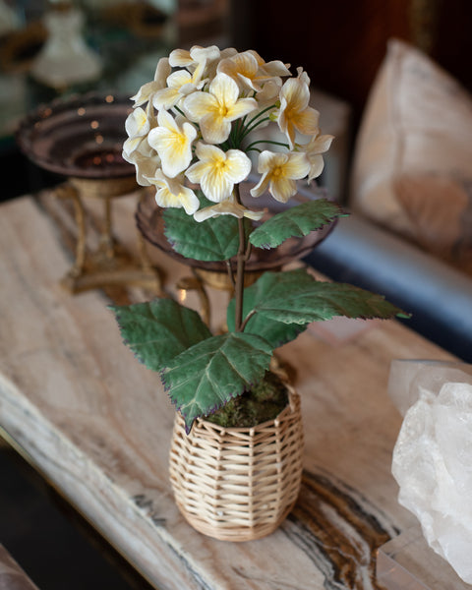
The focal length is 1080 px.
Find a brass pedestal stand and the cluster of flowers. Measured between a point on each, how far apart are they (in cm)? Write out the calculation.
Brass pedestal stand: at (107, 248), depth: about 111.1 cm
Cluster of flowers: at (219, 129), depth: about 66.6 cm
Gap across the image: about 13.3 cm
Depth gap = 111.1 - 66.6 = 44.5 cm
Total distance = sqrt(gap across the image^2 + depth gap^2) = sqrt(13.3^2 + 44.5^2) = 46.4 cm
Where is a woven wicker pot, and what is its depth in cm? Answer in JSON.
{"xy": [237, 475], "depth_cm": 76.0}
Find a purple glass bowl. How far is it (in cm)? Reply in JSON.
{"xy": [258, 256], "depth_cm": 95.4}
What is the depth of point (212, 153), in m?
0.675
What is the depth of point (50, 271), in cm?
111.3
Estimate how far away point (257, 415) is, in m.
0.762
